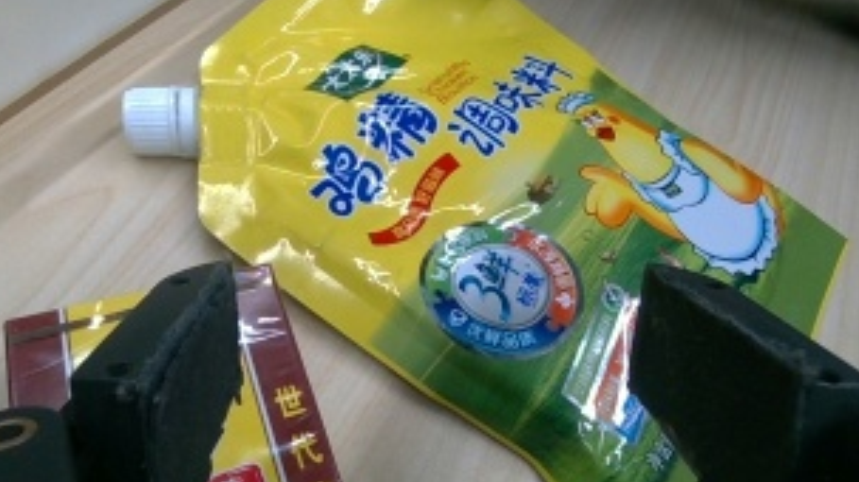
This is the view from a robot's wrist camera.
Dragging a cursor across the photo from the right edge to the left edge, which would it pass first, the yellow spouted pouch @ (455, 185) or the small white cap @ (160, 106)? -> the yellow spouted pouch
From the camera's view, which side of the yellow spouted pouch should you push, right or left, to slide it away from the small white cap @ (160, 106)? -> left
